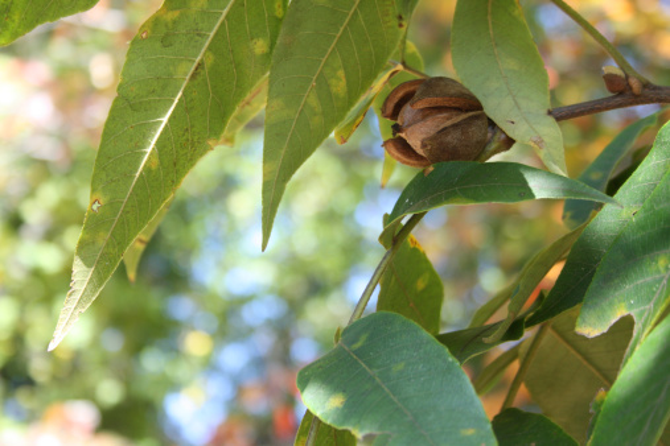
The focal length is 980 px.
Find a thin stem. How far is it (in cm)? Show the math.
Location: (383, 265)
Endpoints: (348, 325), (420, 213)
Apparent size = sqrt((420 - 348)^2 + (325 - 213)^2) = 133 px
Real size ≈ 4.8 cm
Distance from the camera = focal length * real size / apparent size = 980 * 4.8 / 133 = 35.4 cm
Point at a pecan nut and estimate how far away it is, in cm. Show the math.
Location: (435, 123)
Endpoints: (382, 115), (488, 128)
Apparent size = sqrt((488 - 382)^2 + (128 - 115)^2) = 107 px
Real size ≈ 3.9 cm
Distance from the camera = focal length * real size / apparent size = 980 * 3.9 / 107 = 35.7 cm
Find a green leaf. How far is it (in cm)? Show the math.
Location: (485, 188)
Endpoints: (403, 190), (607, 195)
Apparent size = sqrt((607 - 403)^2 + (195 - 190)^2) = 204 px
Real size ≈ 6.7 cm
Distance from the camera = focal length * real size / apparent size = 980 * 6.7 / 204 = 32.2 cm
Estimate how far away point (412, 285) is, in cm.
39.7
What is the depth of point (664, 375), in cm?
26.1
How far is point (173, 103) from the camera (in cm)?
35.8
